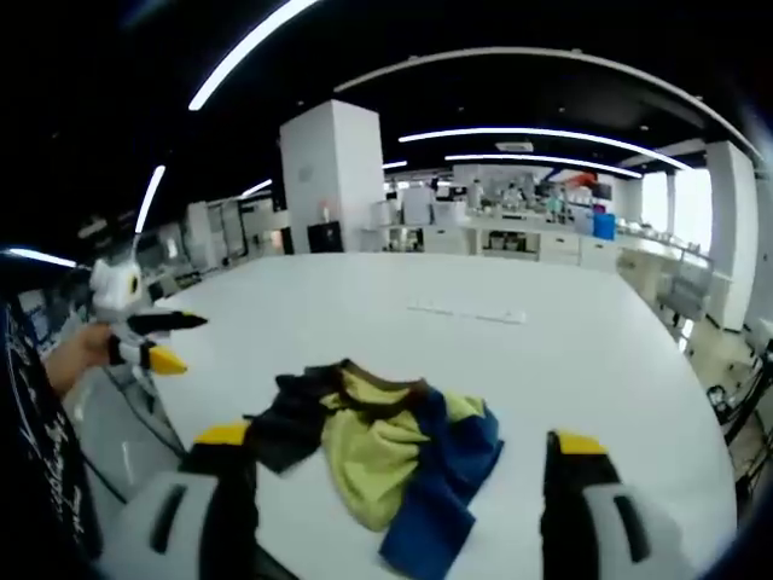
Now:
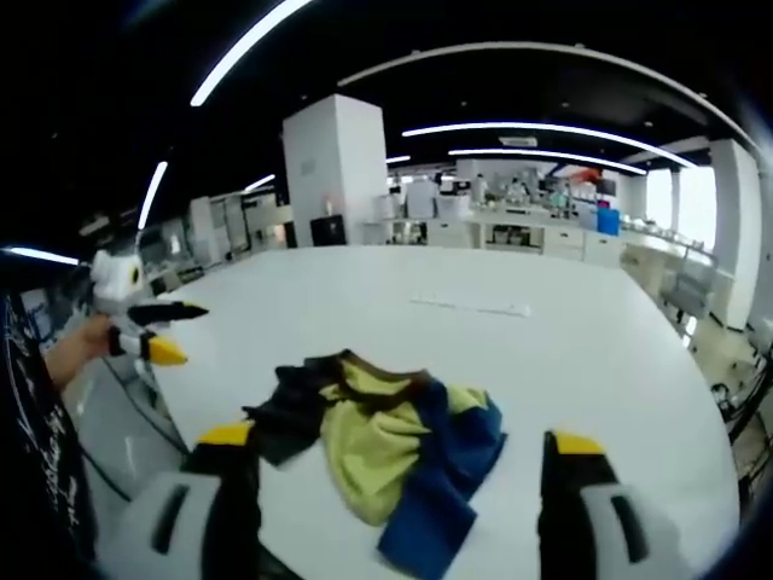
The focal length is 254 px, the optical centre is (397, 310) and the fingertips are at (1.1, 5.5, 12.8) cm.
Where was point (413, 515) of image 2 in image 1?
[414, 520]
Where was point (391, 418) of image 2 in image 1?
[391, 426]
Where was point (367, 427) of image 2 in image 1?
[368, 435]
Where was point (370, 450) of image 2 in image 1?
[371, 457]
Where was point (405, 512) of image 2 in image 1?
[406, 518]
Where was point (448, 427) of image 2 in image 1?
[446, 435]
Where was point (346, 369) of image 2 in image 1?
[345, 378]
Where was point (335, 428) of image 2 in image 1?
[336, 436]
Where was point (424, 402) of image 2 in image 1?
[423, 411]
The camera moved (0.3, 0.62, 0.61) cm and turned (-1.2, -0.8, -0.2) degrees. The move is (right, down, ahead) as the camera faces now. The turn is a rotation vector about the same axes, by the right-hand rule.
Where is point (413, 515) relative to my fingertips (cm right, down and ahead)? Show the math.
In image 1: (414, 520)
Lens distortion: too large to triangulate
Depth by eye ≈ 17.8 cm
Right of the camera ≈ 1.5 cm
Down from the camera ≈ 18.8 cm
Offset = (right, down, depth) − fingertips = (1.5, 18.8, 17.8) − (1.1, 5.5, 12.8) = (0.4, 13.3, 5.0) cm
Between the fingers? no
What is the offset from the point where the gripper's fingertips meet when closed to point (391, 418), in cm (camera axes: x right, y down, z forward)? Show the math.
In image 1: (391, 426)
Lens distortion: small
Corrected for the turn = (391, 426) rotated by (1.2, 0.8, 0.2) degrees = (394, 420)
Shift in x = 394 − 391 = 3 px, too small to triangulate
Depth by eye ≈ 28.0 cm
Right of the camera ≈ -0.6 cm
Down from the camera ≈ 12.7 cm
Offset = (right, down, depth) − fingertips = (-0.6, 12.7, 28.0) − (1.1, 5.5, 12.8) = (-1.7, 7.2, 15.2) cm
Between the fingers? no
